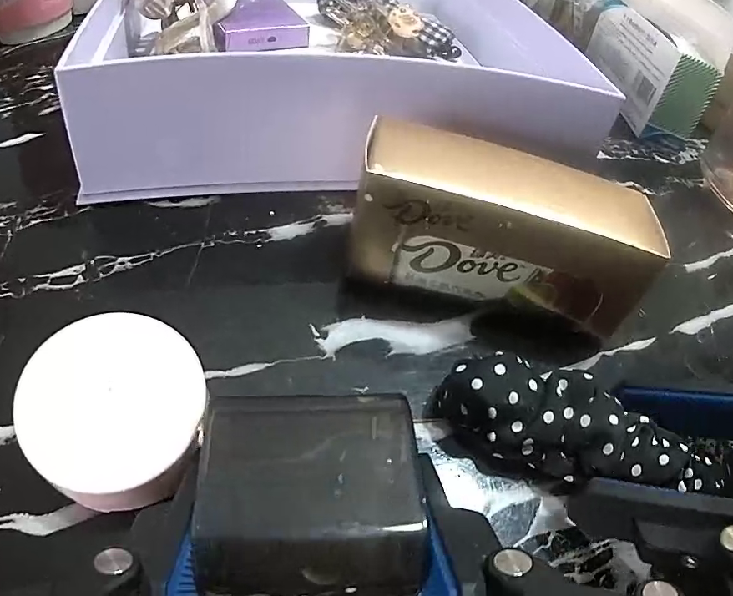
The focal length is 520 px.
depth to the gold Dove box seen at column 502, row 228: 146 millimetres.
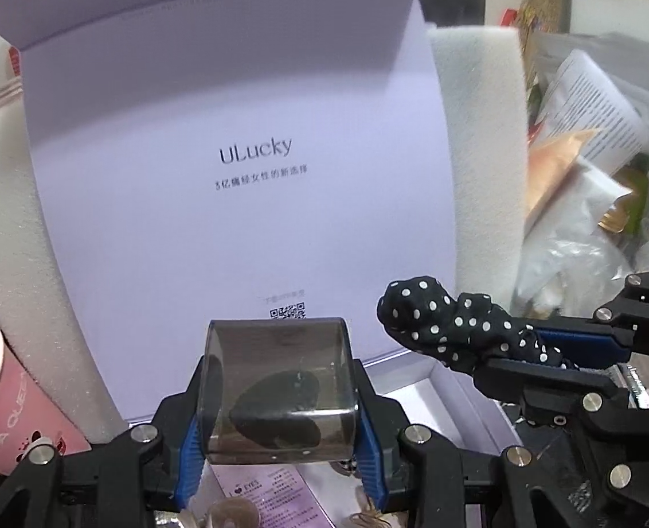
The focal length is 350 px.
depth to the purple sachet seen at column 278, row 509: 179 millimetres.
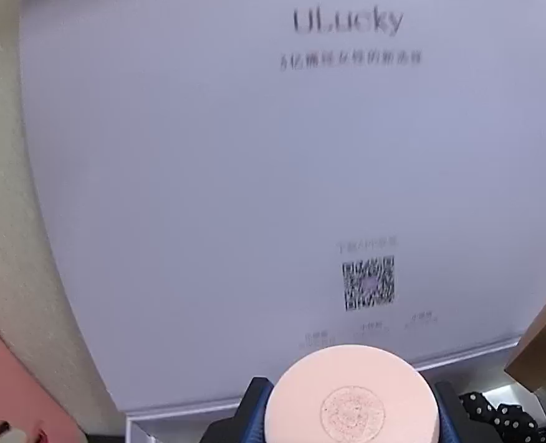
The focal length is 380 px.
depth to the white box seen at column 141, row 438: 147 millimetres.
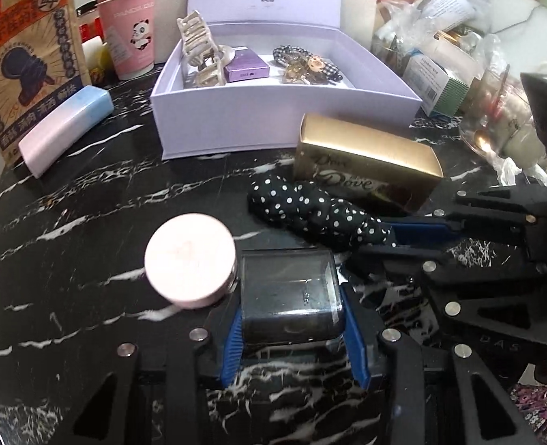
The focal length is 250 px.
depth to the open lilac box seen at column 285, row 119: 180 millimetres.
